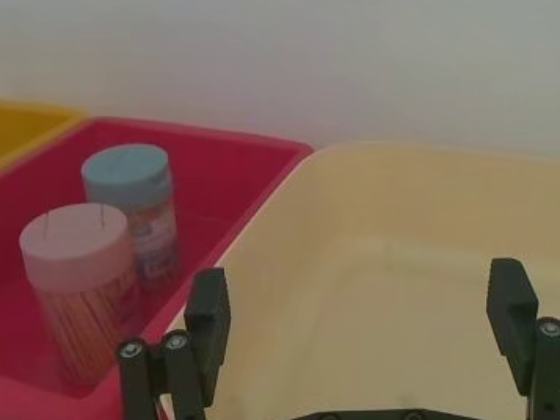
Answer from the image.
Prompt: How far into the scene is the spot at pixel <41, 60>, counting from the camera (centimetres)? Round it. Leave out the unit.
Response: 52

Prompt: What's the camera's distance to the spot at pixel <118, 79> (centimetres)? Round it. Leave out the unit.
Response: 50

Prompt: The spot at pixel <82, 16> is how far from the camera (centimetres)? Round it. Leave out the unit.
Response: 48

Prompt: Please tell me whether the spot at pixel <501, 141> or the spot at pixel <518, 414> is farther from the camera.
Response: spot at pixel <501, 141>

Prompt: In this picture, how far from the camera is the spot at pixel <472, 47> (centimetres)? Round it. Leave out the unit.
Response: 38

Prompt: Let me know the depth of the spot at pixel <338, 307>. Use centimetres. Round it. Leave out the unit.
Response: 38

